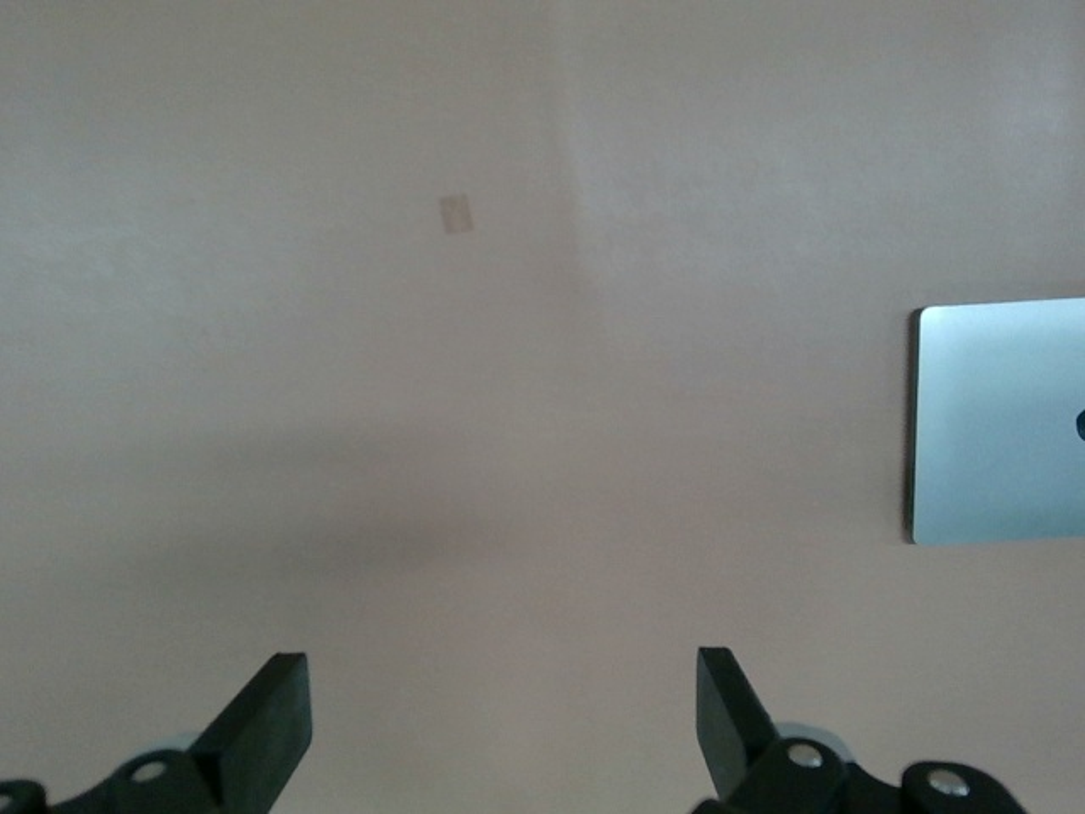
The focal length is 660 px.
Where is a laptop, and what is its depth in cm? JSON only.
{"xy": [1001, 365], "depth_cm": 55.2}
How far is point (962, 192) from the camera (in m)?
0.534
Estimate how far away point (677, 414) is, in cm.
56.3
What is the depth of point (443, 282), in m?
0.543
